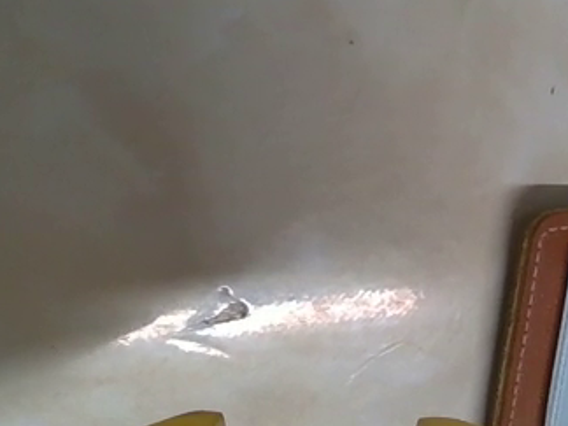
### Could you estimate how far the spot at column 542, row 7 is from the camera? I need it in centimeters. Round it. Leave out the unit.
12

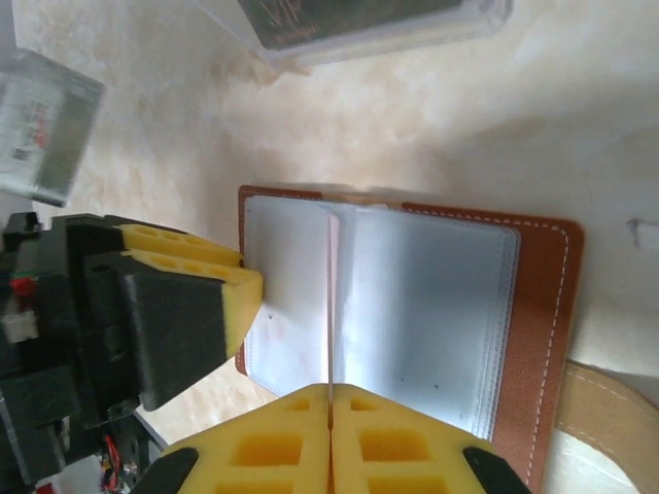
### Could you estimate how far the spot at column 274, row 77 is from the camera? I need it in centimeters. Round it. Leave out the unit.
19

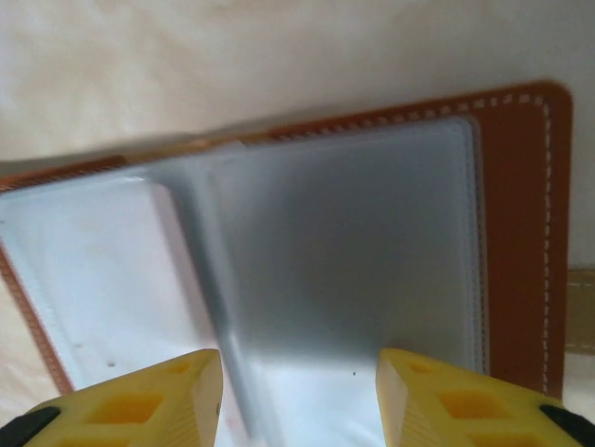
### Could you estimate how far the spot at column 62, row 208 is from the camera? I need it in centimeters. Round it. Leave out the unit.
11

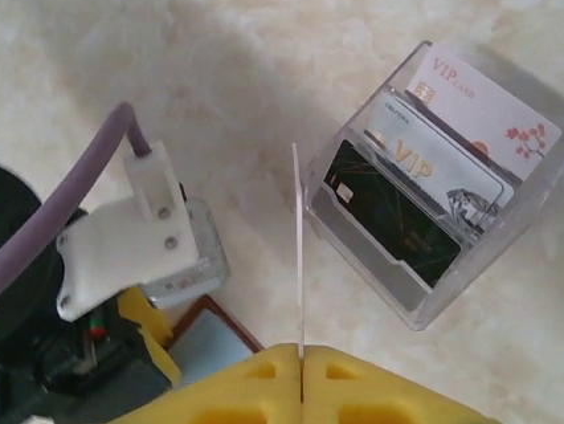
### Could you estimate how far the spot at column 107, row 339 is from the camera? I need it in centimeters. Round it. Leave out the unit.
25

